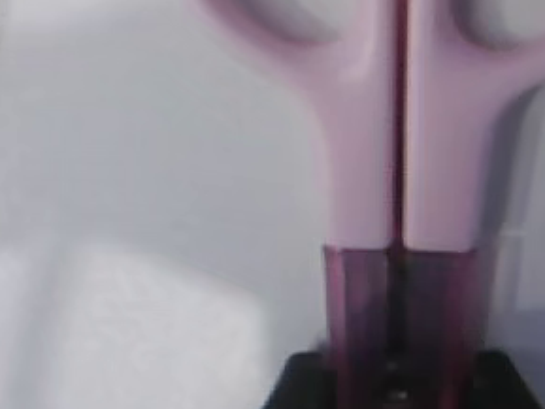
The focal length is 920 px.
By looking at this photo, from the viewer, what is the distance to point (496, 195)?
108 millimetres

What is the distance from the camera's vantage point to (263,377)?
12.2cm

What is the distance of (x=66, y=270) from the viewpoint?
12.3 centimetres

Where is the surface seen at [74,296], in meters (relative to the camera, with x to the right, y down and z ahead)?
(-0.025, 0.012, 0.124)

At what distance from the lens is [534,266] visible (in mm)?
110

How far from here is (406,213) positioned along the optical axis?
10.6 cm

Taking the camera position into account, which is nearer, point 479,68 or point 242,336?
point 479,68

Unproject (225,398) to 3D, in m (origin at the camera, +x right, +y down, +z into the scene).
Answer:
(-0.006, 0.026, 0.124)

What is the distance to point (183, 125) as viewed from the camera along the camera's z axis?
4.48 inches

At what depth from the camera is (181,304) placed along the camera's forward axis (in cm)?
12.1

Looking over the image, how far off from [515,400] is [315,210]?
0.033m

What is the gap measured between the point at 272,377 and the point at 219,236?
0.066ft

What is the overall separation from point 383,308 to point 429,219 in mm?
13

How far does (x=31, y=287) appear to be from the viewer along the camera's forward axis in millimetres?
125

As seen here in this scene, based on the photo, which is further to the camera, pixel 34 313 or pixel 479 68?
pixel 34 313
